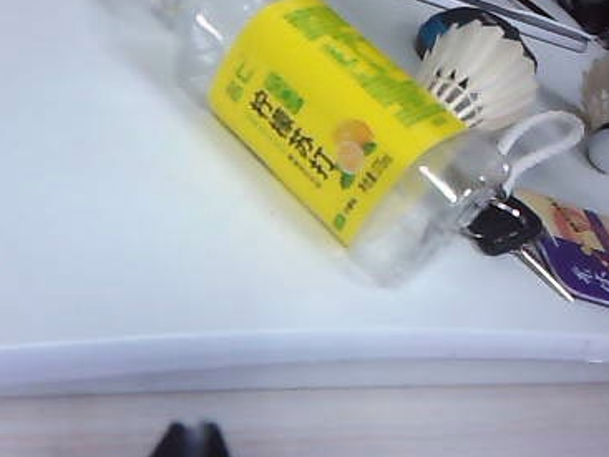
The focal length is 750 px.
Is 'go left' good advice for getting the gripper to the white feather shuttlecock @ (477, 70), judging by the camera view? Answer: No
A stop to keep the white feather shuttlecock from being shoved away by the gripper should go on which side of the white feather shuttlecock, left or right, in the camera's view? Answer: Right
